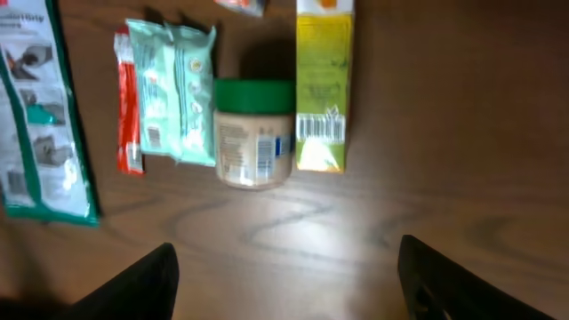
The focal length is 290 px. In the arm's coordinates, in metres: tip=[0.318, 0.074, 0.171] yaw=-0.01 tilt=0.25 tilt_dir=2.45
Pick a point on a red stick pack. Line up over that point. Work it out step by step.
Red stick pack: pixel (129, 155)
Where the gripper would land: (316, 160)
Error right in the image ~ -0.206 m
Error up in the image ~ -0.020 m
Image right, in the arm's axes = (cos(yaw), sin(yaw)) = (cos(-0.01), sin(-0.01)) = (1.000, -0.010)
Image up, in the arm's axes = (-sin(yaw), cos(yaw)) = (0.010, 1.000)
Move = error right * image right + error up * image up = -0.206 * (1.000, -0.010) + (-0.020) * (0.010, 1.000) = (-0.206, -0.018) m
Goal = tip + move = (0.318, 0.074) + (-0.206, -0.018) = (0.112, 0.056) m
Length of the move = sqrt((-0.206)**2 + (-0.018)**2) = 0.207 m
Lined up to begin with (within 0.02 m)? 0.207 >= 0.02, so no
